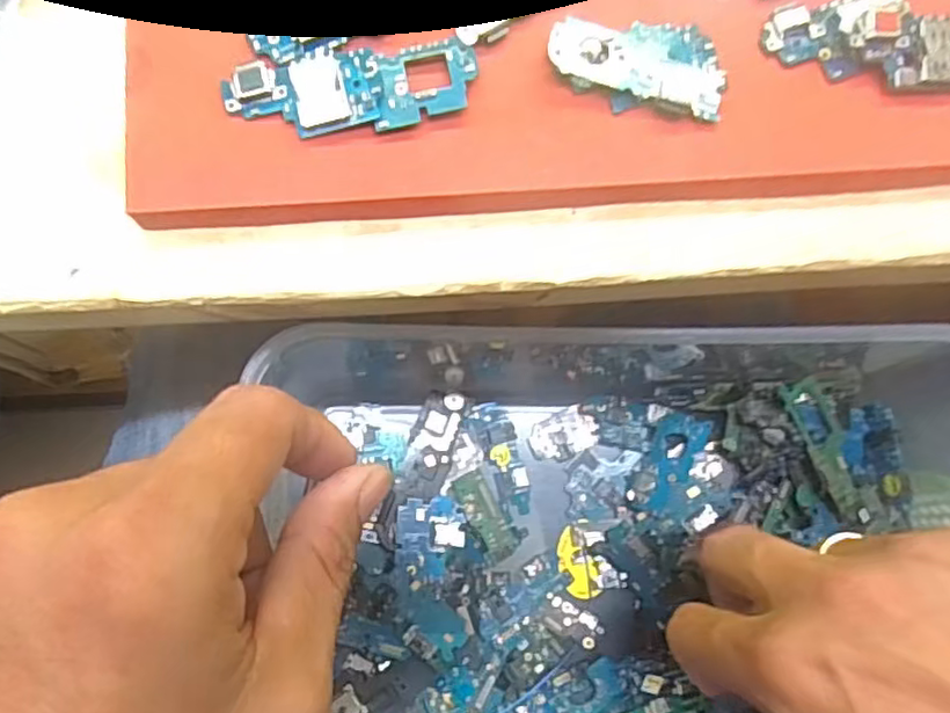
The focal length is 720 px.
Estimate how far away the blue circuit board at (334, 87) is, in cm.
18.1
